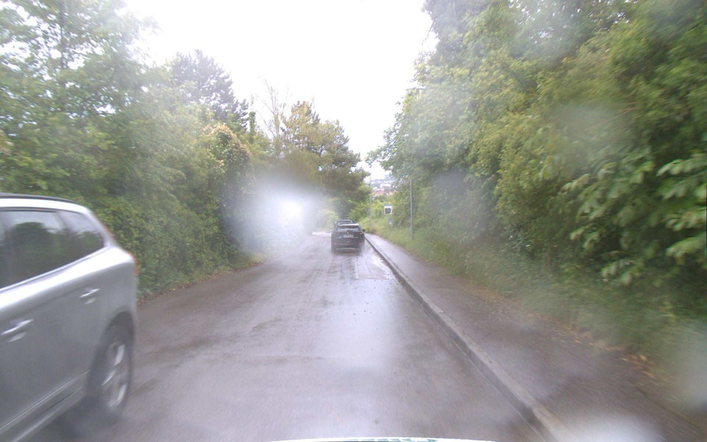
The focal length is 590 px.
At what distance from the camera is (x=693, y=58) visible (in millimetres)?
5514

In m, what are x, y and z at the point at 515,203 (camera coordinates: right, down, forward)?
(2.26, -0.19, 8.63)

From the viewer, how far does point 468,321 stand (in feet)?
28.8

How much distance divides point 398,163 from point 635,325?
17.3m

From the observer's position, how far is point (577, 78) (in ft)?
25.2

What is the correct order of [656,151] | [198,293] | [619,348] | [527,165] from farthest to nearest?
[198,293]
[527,165]
[619,348]
[656,151]

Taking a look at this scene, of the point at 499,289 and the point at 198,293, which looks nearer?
the point at 499,289

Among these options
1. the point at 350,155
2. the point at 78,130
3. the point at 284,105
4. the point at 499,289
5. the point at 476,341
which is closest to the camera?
the point at 476,341

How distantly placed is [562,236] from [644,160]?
9.99ft

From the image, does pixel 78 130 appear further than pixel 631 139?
Yes

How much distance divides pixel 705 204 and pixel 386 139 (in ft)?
62.8

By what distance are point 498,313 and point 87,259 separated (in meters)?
6.73

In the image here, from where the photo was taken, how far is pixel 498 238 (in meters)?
13.1

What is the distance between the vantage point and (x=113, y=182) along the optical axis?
11789 millimetres

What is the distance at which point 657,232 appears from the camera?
22.7ft

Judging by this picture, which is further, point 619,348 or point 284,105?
point 284,105

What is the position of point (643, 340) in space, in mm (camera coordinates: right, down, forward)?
(2819, 1163, 5895)

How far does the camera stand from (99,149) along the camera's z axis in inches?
427

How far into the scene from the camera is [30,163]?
26.8ft

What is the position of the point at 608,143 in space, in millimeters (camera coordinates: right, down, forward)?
(2633, -745, 6284)

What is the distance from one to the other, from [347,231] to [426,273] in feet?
46.3

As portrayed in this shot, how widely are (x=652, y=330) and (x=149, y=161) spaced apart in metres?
9.01

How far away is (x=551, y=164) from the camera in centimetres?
666
